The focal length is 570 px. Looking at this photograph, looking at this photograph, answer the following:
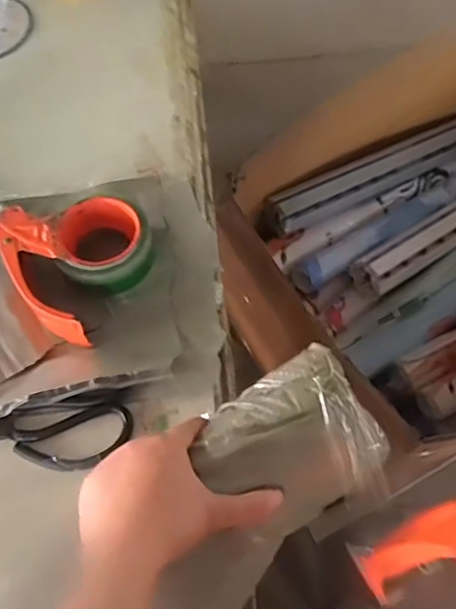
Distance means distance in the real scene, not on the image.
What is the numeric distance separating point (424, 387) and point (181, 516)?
0.756 m

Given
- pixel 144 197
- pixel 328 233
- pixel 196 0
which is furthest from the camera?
pixel 196 0

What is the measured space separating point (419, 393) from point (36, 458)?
0.728m

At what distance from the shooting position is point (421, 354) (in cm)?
107.0

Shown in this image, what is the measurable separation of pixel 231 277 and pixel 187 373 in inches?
22.17

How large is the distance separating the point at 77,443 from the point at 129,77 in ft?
1.534

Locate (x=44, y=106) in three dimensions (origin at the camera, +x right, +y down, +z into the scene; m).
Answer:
(-0.228, -0.245, 0.710)

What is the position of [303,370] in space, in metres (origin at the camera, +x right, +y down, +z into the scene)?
(0.058, 0.051, 0.437)

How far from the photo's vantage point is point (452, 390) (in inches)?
39.00

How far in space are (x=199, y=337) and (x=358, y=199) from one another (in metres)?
0.762

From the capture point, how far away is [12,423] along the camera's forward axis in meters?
0.512

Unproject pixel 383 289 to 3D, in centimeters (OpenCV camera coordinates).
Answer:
(29.0, -2.7, 105.2)

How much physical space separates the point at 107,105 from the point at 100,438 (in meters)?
0.421

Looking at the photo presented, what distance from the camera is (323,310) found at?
1120 millimetres

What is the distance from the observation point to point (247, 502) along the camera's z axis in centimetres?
38.9

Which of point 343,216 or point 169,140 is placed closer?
point 169,140

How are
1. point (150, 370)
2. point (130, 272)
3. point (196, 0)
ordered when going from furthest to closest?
1. point (196, 0)
2. point (130, 272)
3. point (150, 370)

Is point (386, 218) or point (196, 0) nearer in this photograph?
point (386, 218)

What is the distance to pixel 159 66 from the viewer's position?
0.726 metres

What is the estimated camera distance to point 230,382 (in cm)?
54.9

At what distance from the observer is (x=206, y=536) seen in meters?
0.376

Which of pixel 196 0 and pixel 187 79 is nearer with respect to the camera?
pixel 187 79

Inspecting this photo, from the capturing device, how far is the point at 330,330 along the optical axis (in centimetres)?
108.5
